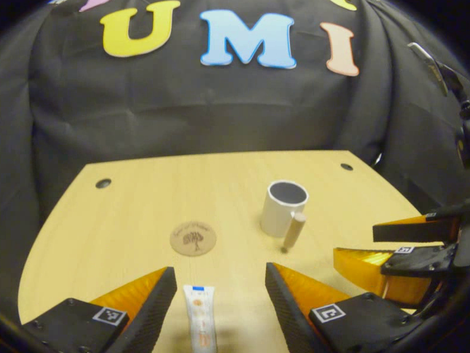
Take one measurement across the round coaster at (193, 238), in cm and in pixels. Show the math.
Physical span: about 10.7 cm
Edges: (170, 239), (216, 239)
Span in pixels = 216 - 170 = 46 px
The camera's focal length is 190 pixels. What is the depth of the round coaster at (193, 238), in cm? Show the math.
Depth = focal length * physical span / span in pixels = 190 * 10.7 / 46 = 44.2 cm
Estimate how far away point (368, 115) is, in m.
0.85
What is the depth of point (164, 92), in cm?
70.3
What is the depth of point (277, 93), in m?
0.76
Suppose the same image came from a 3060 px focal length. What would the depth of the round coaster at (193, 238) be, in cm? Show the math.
Depth = focal length * physical span / span in pixels = 3060 * 10.7 / 46 = 711.8 cm
